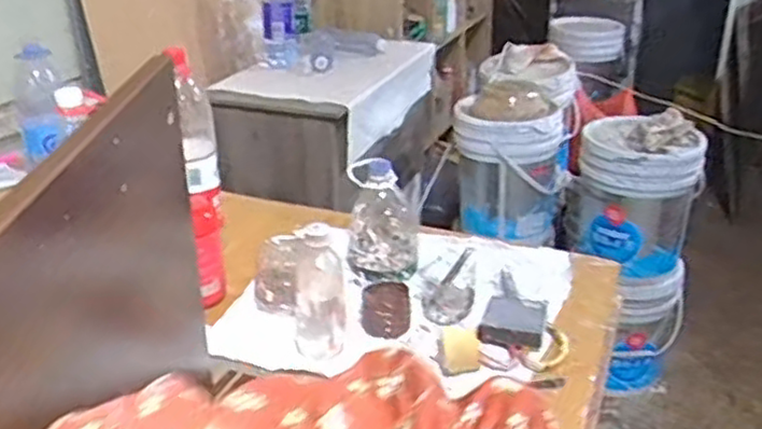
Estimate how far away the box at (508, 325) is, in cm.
93.2
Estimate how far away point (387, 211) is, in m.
1.03
